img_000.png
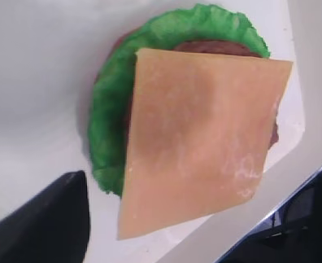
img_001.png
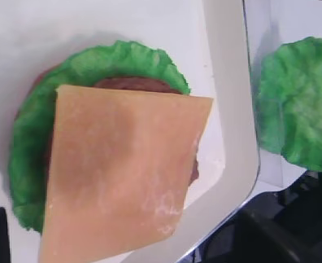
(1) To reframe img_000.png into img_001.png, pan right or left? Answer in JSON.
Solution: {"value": "right"}
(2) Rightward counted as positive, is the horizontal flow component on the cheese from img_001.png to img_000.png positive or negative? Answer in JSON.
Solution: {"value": "positive"}
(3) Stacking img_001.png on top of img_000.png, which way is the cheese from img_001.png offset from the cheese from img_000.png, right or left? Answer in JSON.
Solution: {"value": "left"}
